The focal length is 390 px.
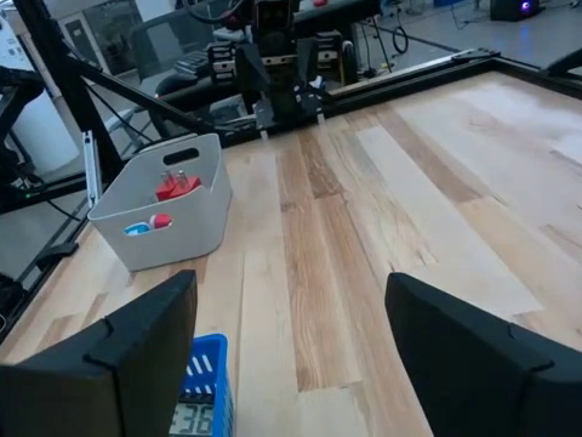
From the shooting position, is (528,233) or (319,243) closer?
(528,233)

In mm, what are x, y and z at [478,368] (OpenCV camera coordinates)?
(33, 27, 72)

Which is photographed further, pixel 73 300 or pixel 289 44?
pixel 289 44

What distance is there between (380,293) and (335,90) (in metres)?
0.601

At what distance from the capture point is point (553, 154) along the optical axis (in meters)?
0.448

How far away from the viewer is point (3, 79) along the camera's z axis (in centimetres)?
77.5

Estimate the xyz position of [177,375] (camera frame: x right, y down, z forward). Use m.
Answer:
(-0.026, 0.036, 0.087)

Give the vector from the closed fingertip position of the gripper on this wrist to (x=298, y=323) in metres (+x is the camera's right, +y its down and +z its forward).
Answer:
(0.005, 0.068, 0.217)

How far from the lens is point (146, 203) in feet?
1.886

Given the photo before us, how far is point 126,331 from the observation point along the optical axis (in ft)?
0.220

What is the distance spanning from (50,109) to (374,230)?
2.665 meters

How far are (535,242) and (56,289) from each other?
512 mm

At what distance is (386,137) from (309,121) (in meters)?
0.193

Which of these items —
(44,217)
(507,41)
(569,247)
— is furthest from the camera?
(507,41)

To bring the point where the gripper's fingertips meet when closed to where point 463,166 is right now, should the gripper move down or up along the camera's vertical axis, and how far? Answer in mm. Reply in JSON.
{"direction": "up", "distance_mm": 79}

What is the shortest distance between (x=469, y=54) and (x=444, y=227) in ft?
1.771

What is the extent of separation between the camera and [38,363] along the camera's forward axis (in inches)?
2.18

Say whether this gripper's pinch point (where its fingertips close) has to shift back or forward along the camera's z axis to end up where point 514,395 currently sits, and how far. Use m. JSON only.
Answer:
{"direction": "back", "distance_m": 0.045}

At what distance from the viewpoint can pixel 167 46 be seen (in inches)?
72.95

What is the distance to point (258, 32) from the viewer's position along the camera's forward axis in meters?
0.528

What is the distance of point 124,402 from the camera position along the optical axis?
60mm

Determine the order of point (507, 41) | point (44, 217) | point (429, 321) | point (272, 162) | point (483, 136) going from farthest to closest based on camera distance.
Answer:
point (507, 41) > point (44, 217) > point (272, 162) > point (483, 136) > point (429, 321)

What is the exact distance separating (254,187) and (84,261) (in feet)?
0.834

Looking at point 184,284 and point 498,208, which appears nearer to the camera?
point 184,284

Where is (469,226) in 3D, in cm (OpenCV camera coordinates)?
(16.5, 0.7, 38.0)

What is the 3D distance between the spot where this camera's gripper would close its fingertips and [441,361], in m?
0.041

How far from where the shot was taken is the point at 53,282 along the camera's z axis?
48.0 centimetres
